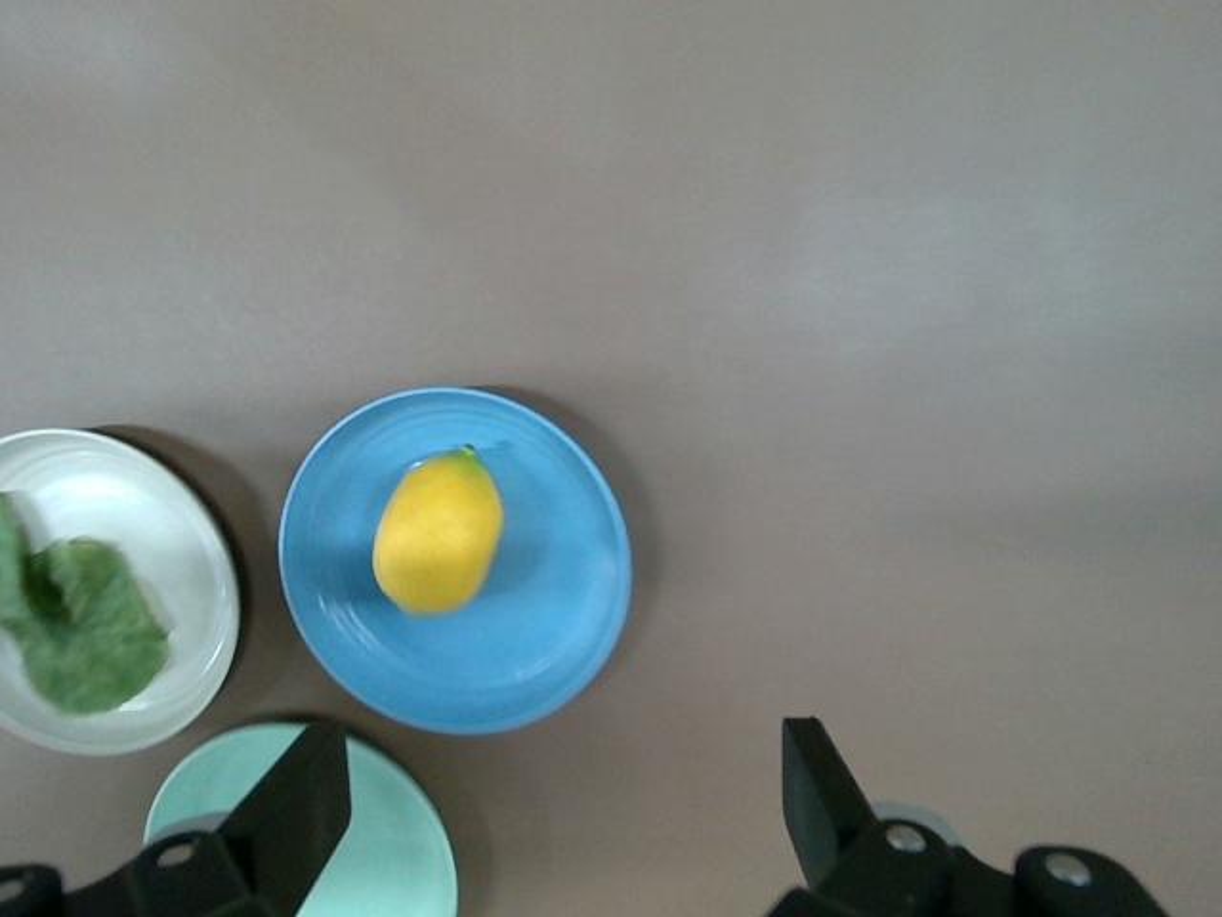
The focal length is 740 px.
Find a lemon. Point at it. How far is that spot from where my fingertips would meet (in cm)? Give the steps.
Where the fingertips would meet: pixel (567, 730), depth ~ 16.4 cm
Lemon: pixel (436, 533), depth ~ 36.2 cm
Forward = object depth - fingertip depth = 36.2 - 16.4 = 19.8 cm
Right of the fingertips ~ -7.7 cm
Down from the fingertips ~ -2.4 cm
Distance = sqrt(forward**2 + right**2 + down**2) = sqrt(19.8**2 + (-7.7)**2 + (-2.4)**2) = 21.4 cm
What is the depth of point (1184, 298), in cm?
37.6
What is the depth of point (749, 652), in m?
0.425
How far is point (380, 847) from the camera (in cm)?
45.6
